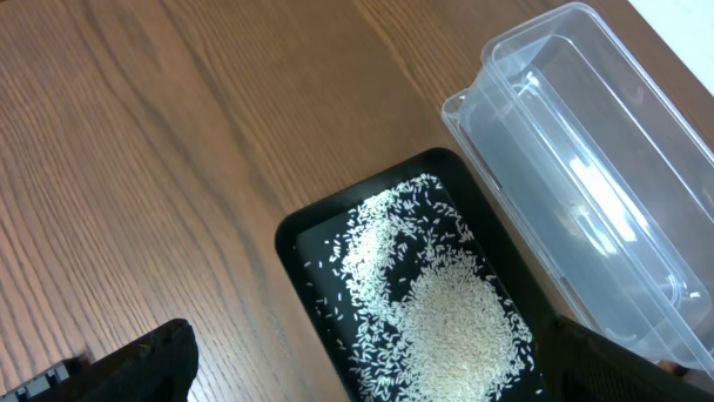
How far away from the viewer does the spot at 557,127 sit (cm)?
Approximately 42.7 centimetres.
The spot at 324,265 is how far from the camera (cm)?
Approximately 34.7 centimetres.
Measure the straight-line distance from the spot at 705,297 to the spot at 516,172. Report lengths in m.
Approximately 0.241 metres.
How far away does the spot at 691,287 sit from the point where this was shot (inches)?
Approximately 15.1 inches.
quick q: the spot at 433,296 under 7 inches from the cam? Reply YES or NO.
NO.
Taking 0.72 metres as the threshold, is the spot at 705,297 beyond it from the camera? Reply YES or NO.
NO.
